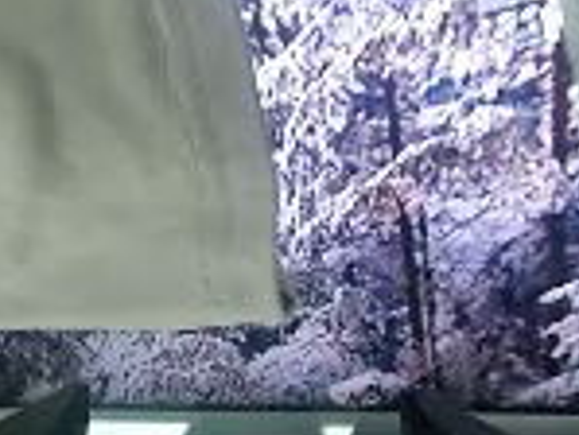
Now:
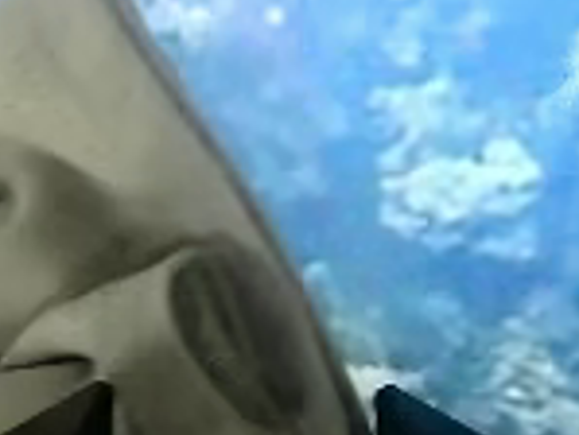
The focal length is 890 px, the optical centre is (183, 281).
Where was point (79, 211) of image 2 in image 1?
out of view
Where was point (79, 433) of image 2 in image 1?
on the gripper
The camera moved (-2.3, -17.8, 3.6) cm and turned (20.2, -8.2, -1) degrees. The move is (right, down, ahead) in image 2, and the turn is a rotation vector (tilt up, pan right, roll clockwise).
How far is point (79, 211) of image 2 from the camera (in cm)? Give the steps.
Match in image 1: out of view, so can't triangulate
Estimated depth: about 15.7 cm
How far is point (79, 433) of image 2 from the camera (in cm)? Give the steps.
Match in image 1: it moves with the camera, so can't triangulate
Estimated depth: about 14.1 cm
